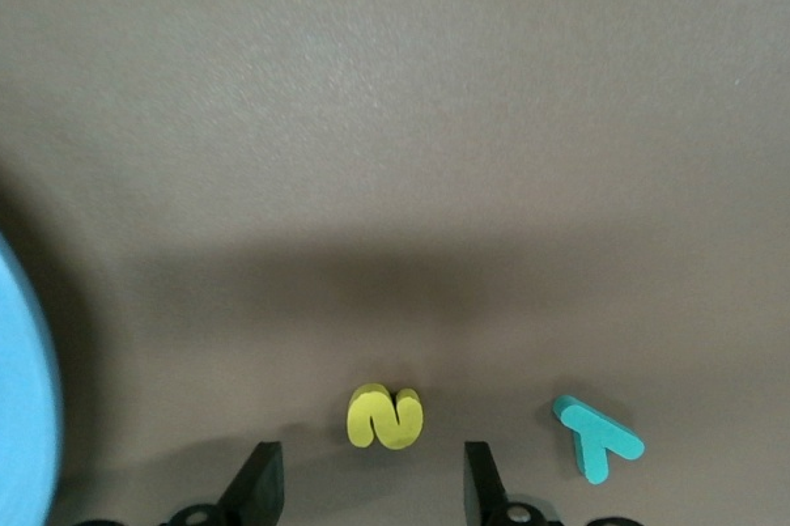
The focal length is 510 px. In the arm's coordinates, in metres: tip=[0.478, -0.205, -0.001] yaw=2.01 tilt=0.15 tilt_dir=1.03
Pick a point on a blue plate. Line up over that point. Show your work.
Blue plate: pixel (21, 386)
Spot straight below the gripper: (371, 450)
Error right in the image ≈ -0.095 m
Error up in the image ≈ 0.039 m
Image right, in the arm's axes = (cos(yaw), sin(yaw)) = (cos(2.01), sin(2.01)) = (-0.425, 0.905)
Image up, in the arm's axes = (-sin(yaw), cos(yaw)) = (-0.905, -0.425)
Move = error right × image right + error up × image up = -0.095 × (-0.425, 0.905) + 0.039 × (-0.905, -0.425) = (0.005, -0.103) m
New position = tip + move = (0.478, -0.205) + (0.005, -0.103) = (0.483, -0.308) m
Distance to move = √(0.005² + (-0.103)²) = 0.103 m
Lined up before the move (within 0.02 m)? 0.103 ≥ 0.02, so no
